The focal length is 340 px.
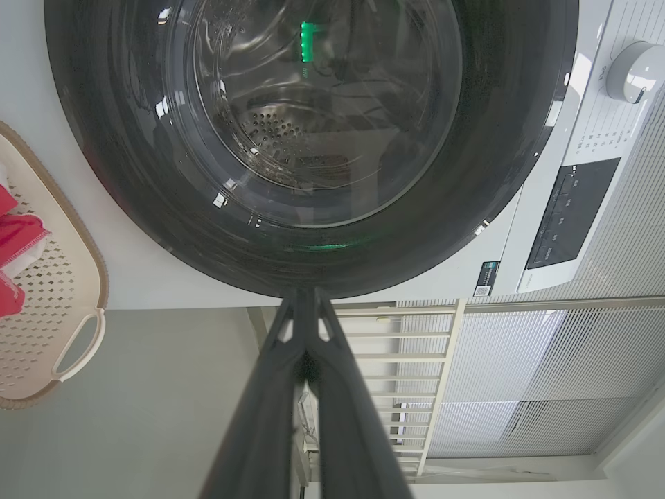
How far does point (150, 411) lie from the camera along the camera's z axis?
83.1 centimetres

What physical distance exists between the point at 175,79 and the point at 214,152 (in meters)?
0.088

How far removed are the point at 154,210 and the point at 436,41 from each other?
1.116 feet

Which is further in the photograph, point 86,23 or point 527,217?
point 527,217

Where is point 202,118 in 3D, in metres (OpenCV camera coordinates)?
(-0.147, -0.149, 0.368)

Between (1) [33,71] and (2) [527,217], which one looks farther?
(2) [527,217]

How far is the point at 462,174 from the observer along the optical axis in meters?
0.363

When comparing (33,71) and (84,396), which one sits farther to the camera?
(84,396)

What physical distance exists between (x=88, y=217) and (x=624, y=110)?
26.09 inches

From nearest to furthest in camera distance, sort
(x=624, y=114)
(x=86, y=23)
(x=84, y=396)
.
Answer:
(x=86, y=23) < (x=624, y=114) < (x=84, y=396)

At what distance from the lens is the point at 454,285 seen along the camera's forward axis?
1.776ft

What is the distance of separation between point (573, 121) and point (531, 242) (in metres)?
0.173

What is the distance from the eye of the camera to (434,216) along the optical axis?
38.9 cm

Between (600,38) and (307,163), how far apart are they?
0.335 meters

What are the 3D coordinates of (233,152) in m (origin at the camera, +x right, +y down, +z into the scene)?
(-0.121, -0.117, 0.398)

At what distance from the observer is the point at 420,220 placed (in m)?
0.396

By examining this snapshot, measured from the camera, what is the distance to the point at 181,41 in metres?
0.315

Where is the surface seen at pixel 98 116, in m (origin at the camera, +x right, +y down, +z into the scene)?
(-0.238, -0.136, 0.318)

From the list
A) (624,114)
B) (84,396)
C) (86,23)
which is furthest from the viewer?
(84,396)

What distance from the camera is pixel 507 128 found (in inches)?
12.61

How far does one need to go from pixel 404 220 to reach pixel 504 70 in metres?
0.175

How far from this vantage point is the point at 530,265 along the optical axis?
0.537 metres

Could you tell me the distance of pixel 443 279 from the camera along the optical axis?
0.534 metres
